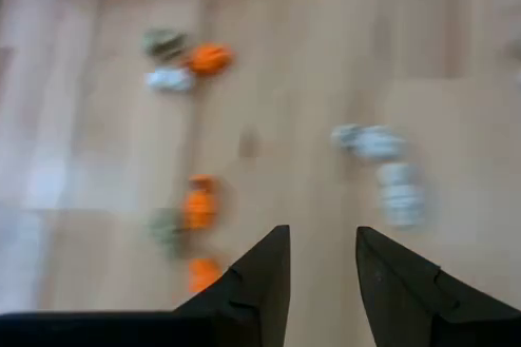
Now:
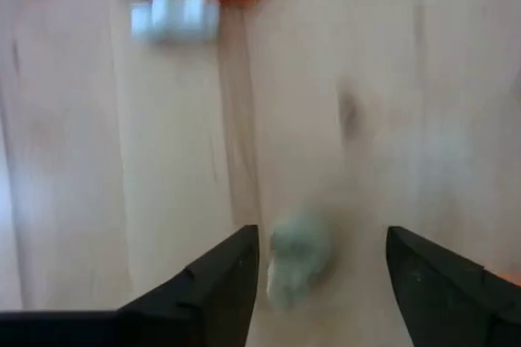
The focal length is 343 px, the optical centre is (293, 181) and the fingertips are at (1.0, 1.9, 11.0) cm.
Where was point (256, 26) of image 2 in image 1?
[213, 90]
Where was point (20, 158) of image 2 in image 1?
[76, 151]
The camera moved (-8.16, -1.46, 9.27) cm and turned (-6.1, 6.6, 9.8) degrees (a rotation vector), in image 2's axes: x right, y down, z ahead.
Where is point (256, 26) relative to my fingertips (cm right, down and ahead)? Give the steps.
Match in image 1: (213, 90)
Lens distortion: small
Corrected for the turn = (213, 90) rotated by (6.1, -6.6, -9.8) degrees = (148, 65)
Disparity in x = 148 - 256 = -108 px
Pixels from centre = 148 - 293 = -145 px
Depth = (focal length * move right - pixels from centre * move ahead) / disparity = (343 * (-8.16) - (-145) * 9.27) / (-108) = (-2798.88 - (-1344.15)) / (-108) = -1454.73 / (-108) = 13.5 cm
Right of the camera = (x - centre x) * depth / focal length = (256 - 293) * 13.5 / 343 = -1.5 cm
Down from the camera = (y - centre y) * depth / focal length = (26 - 181) * 13.5 / 343 = -6.1 cm
Offset = (right, down, depth) - fingertips = (-1.5, -6.1, 13.5) - (1.0, 1.9, 11.0) = (-2.5, -8.0, 2.5) cm
Would the fingertips close on that exact spot? no
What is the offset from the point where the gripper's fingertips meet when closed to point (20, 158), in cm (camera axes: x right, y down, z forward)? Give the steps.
Match in image 1: (76, 151)
Lens distortion: small, but there's too little parallax to triangulate reliably
Estimated depth: about 14.2 cm
Right of the camera = (x - centre x) * depth / focal length = (20 - 293) * 14.2 / 343 = -11.3 cm
Down from the camera = (y - centre y) * depth / focal length = (158 - 181) * 14.2 / 343 = -1.0 cm
Offset = (right, down, depth) - fingertips = (-11.3, -1.0, 14.2) - (1.0, 1.9, 11.0) = (-12.3, -2.9, 3.2) cm
Would the fingertips close on that exact spot? no
